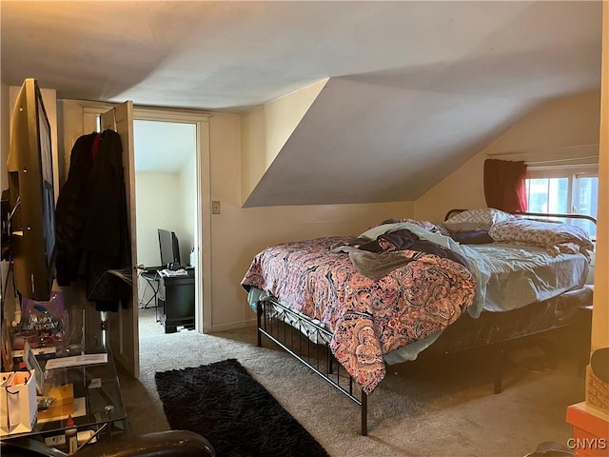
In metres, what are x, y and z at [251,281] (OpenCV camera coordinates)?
(-0.43, 0.43, 3.72)

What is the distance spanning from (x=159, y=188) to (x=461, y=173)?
3.50 meters

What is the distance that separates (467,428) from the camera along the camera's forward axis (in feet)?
8.20

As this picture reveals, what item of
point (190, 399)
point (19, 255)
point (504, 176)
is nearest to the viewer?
point (19, 255)

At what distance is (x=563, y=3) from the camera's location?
1.95m

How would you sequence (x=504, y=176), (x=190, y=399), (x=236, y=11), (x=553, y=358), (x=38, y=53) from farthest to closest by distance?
1. (x=504, y=176)
2. (x=553, y=358)
3. (x=190, y=399)
4. (x=38, y=53)
5. (x=236, y=11)

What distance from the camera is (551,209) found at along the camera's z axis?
427cm

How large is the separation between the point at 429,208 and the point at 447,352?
268 cm

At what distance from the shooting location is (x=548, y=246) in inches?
138

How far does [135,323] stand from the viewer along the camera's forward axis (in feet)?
10.3

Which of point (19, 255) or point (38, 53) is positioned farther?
point (38, 53)

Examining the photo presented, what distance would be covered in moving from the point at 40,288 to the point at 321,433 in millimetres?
1690

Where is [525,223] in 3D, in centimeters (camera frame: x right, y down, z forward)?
(188, -4, 388)

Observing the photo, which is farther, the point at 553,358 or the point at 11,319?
the point at 553,358

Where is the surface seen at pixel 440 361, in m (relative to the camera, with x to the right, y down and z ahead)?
(0.98, 0.96, 3.29)

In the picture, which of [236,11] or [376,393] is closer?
[236,11]

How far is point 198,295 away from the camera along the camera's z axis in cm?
422

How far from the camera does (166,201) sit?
558cm

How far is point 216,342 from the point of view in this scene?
394cm

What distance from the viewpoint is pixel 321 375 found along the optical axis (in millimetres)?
2961

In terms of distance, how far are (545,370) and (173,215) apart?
14.0 feet

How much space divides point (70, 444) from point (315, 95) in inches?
95.2

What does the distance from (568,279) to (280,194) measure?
2.44m
